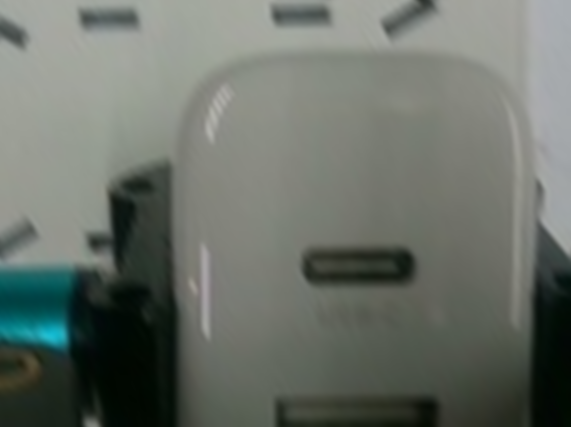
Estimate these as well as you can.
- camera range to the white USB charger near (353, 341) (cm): 8
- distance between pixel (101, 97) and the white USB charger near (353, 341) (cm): 5
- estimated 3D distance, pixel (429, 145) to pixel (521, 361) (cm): 2
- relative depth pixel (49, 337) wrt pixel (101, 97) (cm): -3
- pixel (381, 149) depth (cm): 8
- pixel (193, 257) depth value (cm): 8
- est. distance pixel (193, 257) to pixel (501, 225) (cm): 3
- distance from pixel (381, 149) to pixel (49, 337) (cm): 4
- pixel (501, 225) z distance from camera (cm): 8
